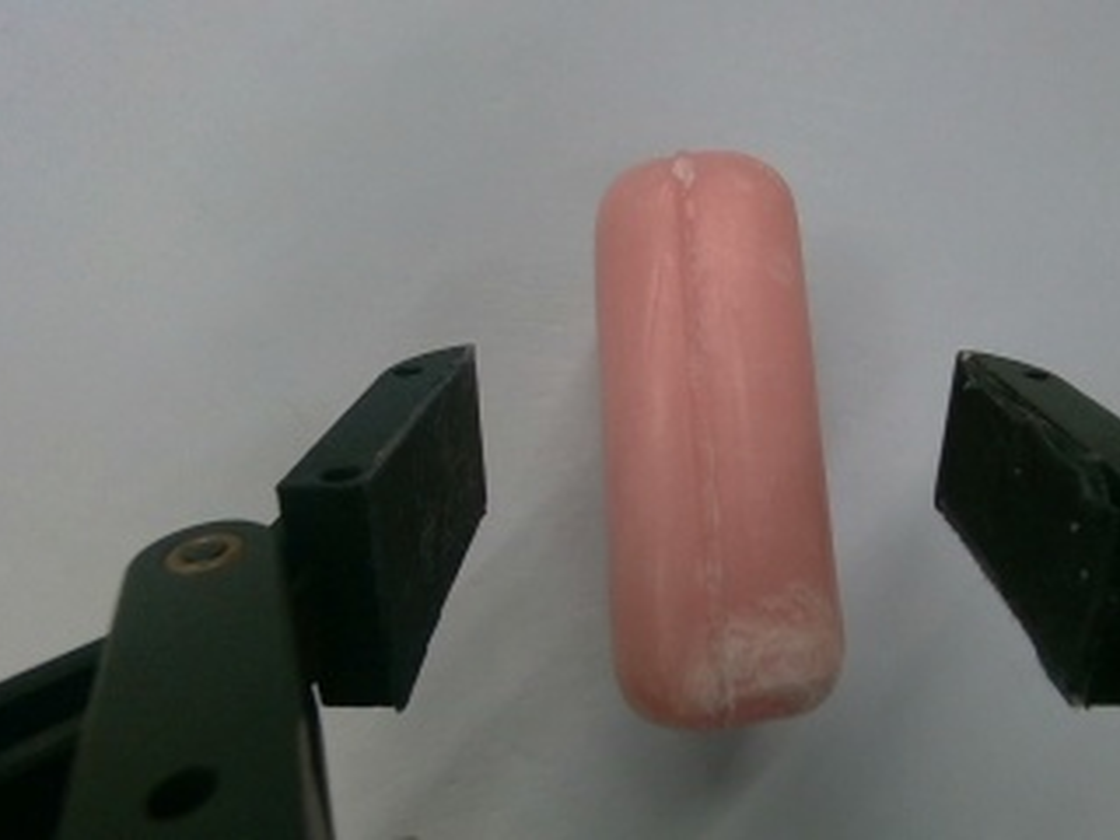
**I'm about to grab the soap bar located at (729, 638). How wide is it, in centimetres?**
2.9 centimetres.

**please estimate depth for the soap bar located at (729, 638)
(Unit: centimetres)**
9.3 centimetres.

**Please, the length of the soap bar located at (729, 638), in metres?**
0.077 metres.

